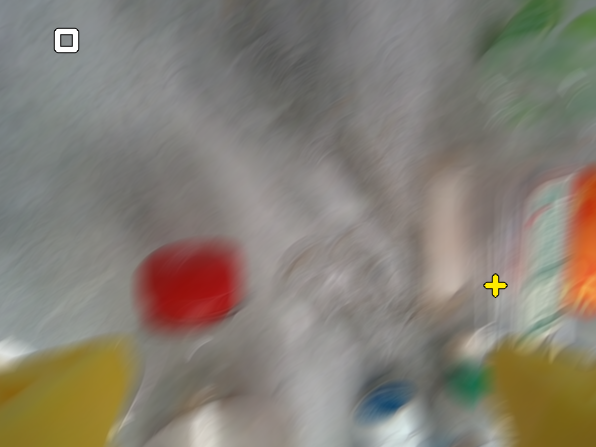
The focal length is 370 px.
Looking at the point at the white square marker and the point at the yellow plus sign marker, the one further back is the point at the yellow plus sign marker.
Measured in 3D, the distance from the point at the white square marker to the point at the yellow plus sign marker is 0.192 m.
